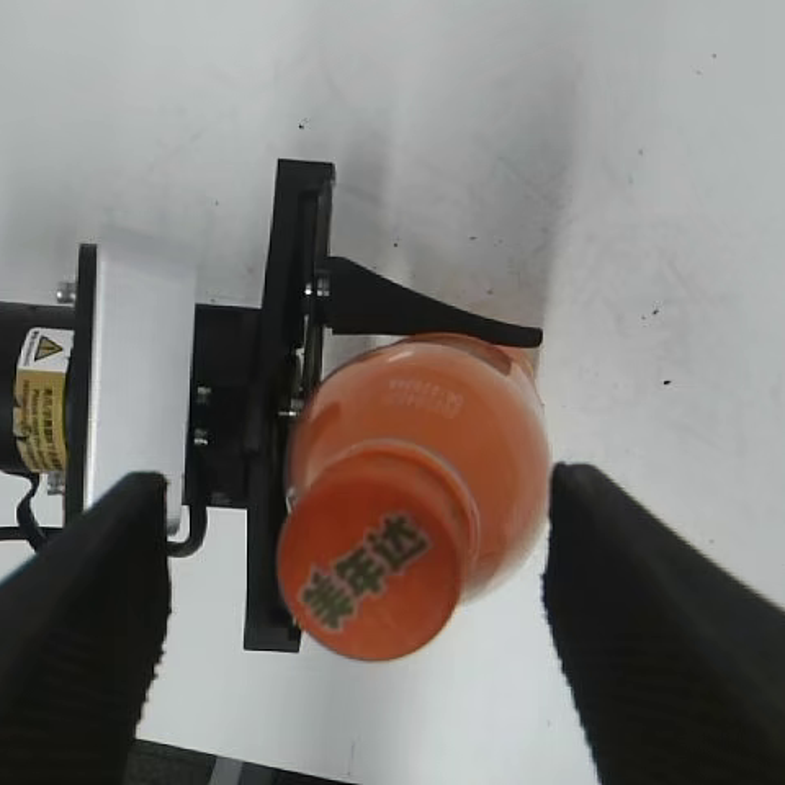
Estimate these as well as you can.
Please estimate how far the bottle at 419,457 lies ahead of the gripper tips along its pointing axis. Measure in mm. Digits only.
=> 18
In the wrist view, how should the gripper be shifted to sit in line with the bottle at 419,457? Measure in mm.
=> right by 11; up by 2
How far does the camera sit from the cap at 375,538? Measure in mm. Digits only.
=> 123
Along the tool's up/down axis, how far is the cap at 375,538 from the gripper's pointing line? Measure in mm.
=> down by 2
